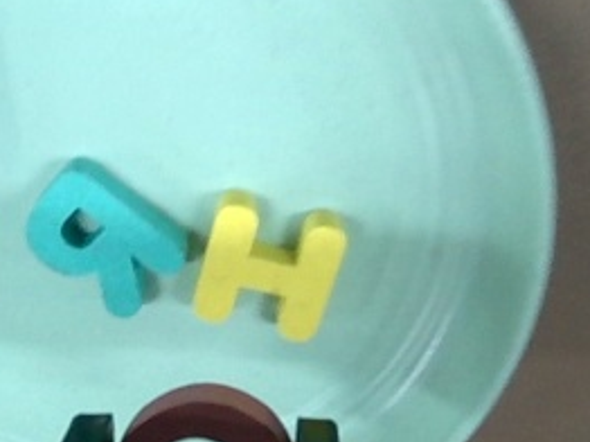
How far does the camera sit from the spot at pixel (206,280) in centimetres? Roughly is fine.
20 cm
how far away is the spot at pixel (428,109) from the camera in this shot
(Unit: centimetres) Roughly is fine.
19 cm
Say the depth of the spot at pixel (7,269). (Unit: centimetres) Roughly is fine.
21 cm
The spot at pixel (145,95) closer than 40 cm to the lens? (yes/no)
yes
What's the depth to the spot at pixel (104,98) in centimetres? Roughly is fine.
19 cm
